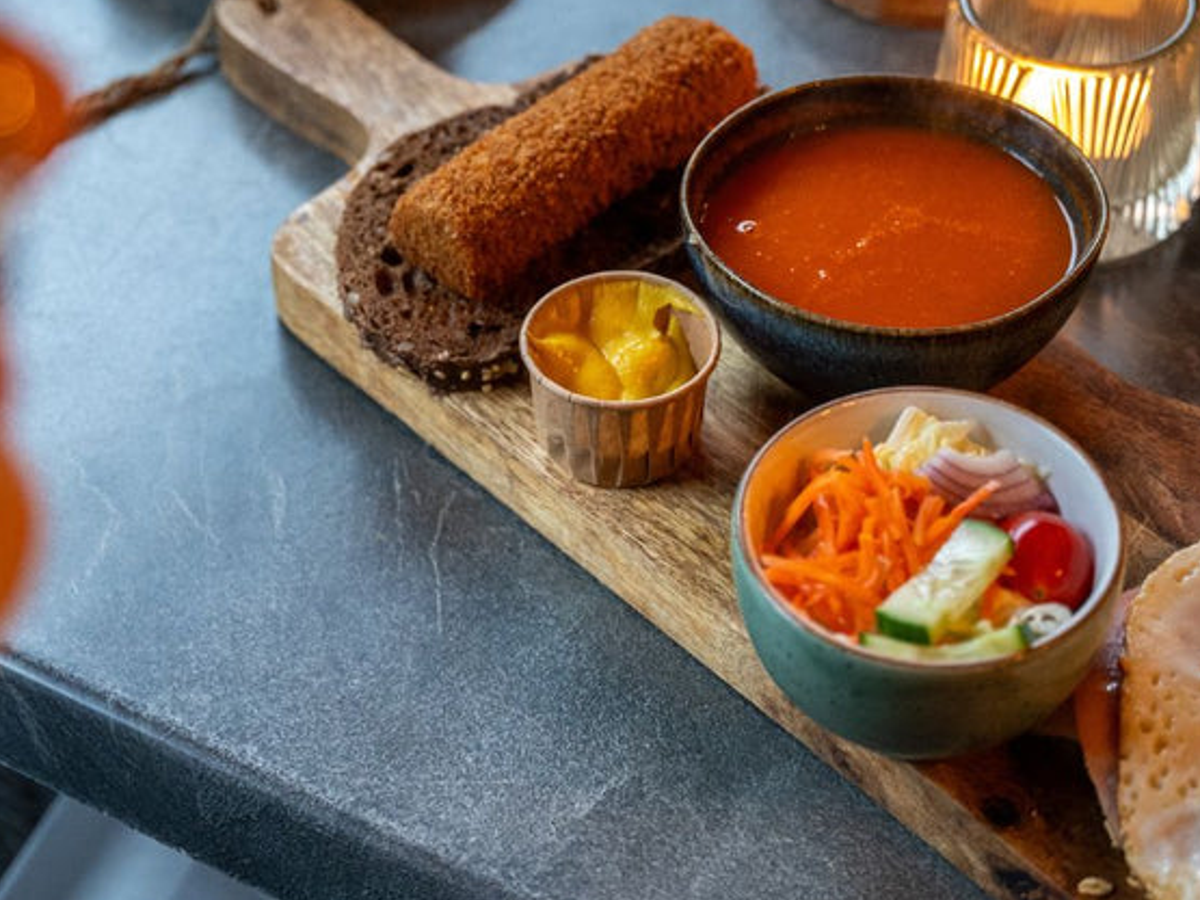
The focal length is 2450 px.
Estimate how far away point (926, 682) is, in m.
0.518
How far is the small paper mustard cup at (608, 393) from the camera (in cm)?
59.0
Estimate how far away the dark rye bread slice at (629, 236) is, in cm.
64.2
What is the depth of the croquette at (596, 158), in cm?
63.9
